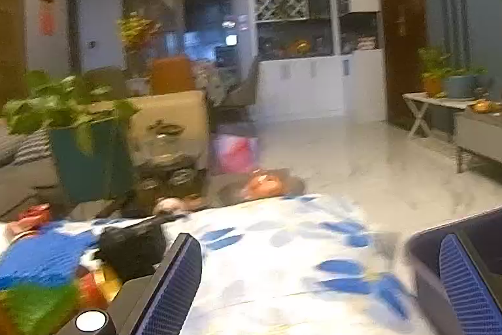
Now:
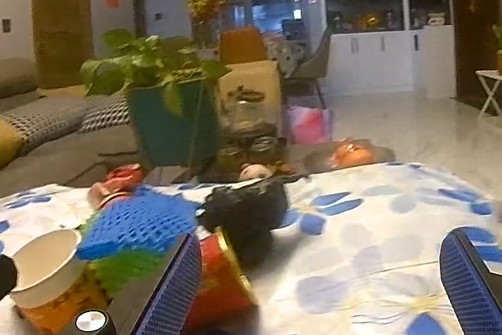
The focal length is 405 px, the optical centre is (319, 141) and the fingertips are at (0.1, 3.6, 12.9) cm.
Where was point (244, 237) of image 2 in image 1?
[129, 271]
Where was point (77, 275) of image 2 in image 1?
out of view
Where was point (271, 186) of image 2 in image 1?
[151, 226]
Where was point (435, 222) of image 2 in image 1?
[306, 255]
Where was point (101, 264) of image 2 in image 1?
[8, 295]
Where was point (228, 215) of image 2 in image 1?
[114, 252]
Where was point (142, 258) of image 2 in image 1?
[35, 291]
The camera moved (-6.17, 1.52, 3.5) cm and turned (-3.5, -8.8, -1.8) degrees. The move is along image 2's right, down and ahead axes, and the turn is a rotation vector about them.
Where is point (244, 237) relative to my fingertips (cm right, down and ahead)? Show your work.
In image 1: (129, 271)
Lens distortion: too large to triangulate
Depth by eye ≈ 32.2 cm
Right of the camera ≈ -6.1 cm
Down from the camera ≈ 7.9 cm
Offset = (right, down, depth) − fingertips = (-6.1, 7.9, 32.2) − (0.1, 3.6, 12.9) = (-6.2, 4.3, 19.3) cm
Between the fingers? no
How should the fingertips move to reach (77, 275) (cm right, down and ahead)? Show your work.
In image 1: out of view, so can't triangulate
Depth by eye ≈ 20.9 cm
Right of the camera ≈ -15.1 cm
Down from the camera ≈ 8.3 cm
Offset = (right, down, depth) − fingertips = (-15.1, 8.3, 20.9) − (0.1, 3.6, 12.9) = (-15.2, 4.7, 8.0) cm
Between the fingers? no
